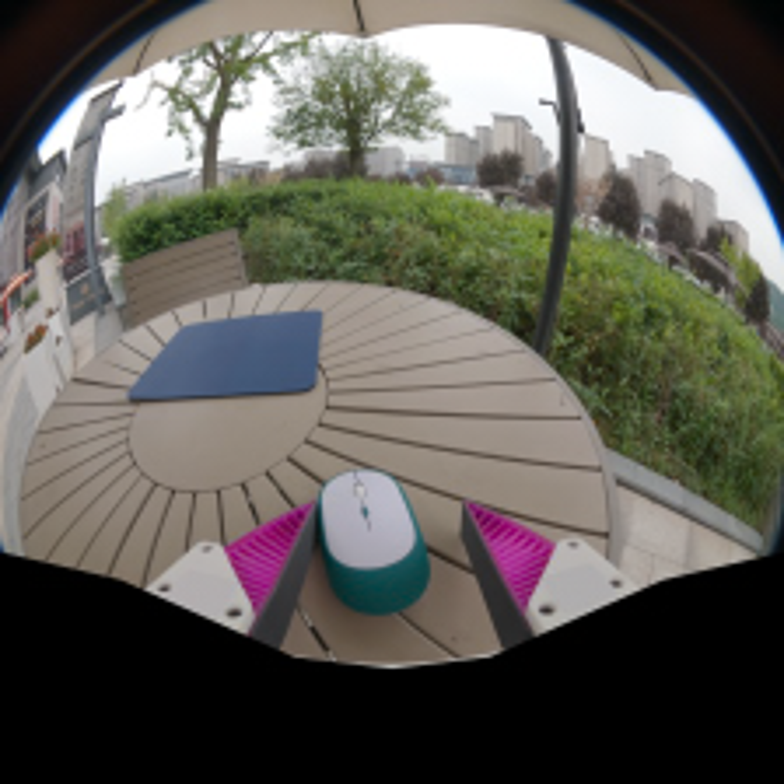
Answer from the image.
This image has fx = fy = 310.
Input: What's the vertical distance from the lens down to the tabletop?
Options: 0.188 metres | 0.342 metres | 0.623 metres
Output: 0.188 metres
